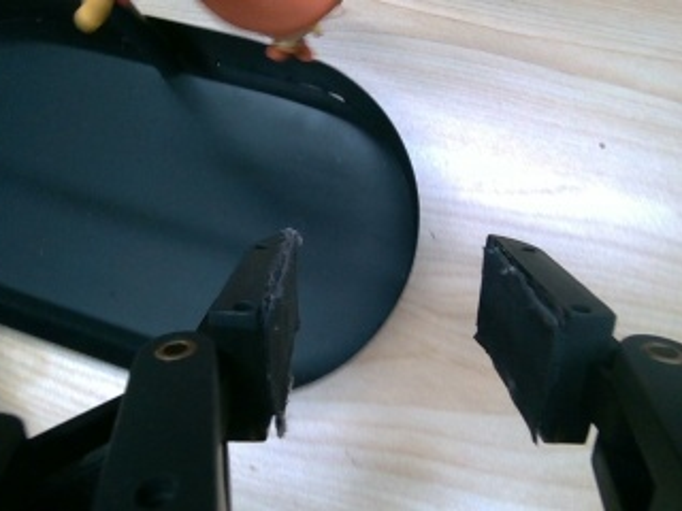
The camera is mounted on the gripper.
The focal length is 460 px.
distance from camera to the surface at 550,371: 0.08 metres
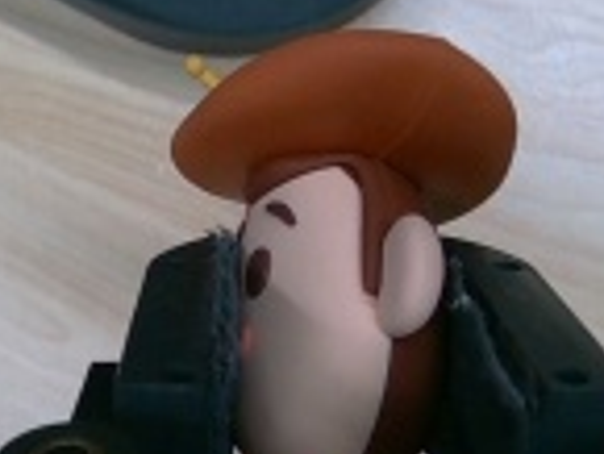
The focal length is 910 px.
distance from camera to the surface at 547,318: 0.09 metres
